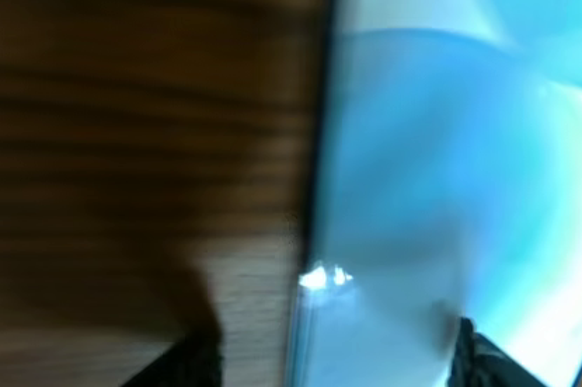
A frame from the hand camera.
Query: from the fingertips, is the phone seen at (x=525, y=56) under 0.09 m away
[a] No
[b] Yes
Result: b
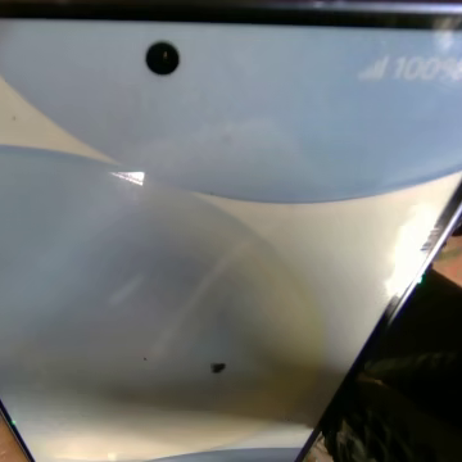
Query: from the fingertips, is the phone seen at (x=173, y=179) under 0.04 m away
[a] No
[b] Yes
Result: a
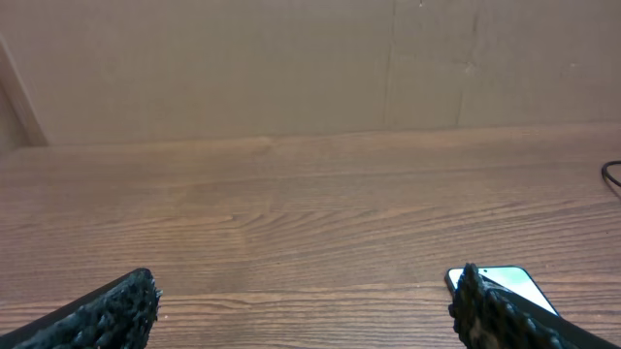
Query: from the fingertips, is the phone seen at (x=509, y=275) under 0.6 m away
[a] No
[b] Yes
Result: b
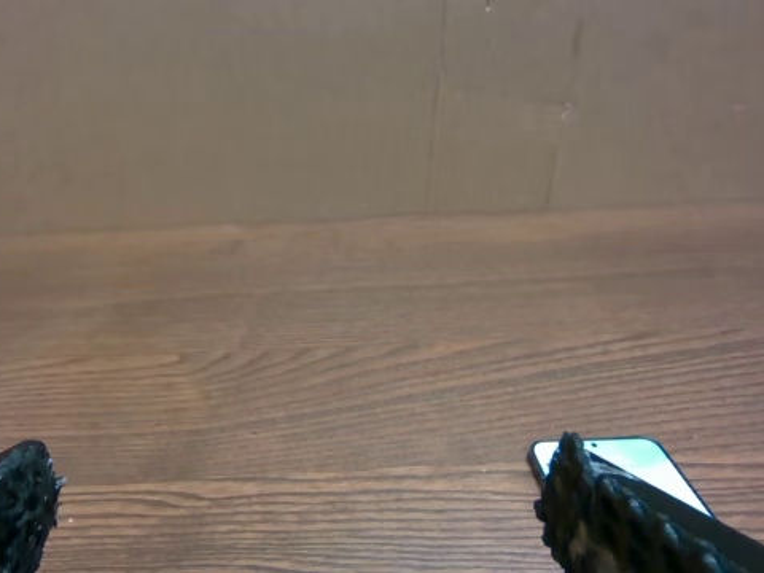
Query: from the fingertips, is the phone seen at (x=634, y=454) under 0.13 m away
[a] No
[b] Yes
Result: a
